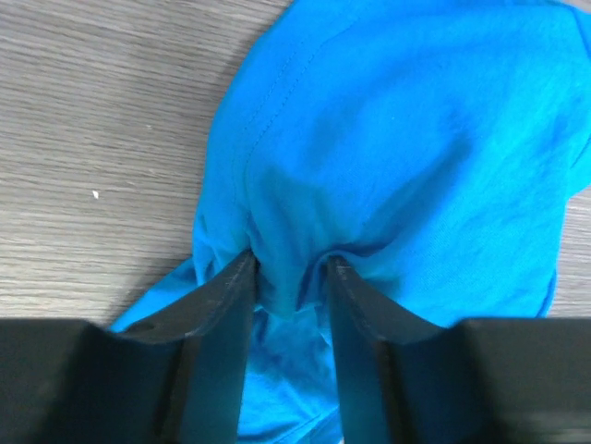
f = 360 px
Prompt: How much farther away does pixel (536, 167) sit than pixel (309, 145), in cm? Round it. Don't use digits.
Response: Three centimetres.

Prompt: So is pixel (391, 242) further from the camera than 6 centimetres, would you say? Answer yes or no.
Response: Yes.

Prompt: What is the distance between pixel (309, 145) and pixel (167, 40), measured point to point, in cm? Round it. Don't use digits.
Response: Six centimetres.

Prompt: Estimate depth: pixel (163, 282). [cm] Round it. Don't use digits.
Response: Seventeen centimetres.

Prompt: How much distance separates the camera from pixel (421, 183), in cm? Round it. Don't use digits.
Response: Fifteen centimetres.

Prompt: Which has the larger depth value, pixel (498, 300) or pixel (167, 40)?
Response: Pixel (498, 300).

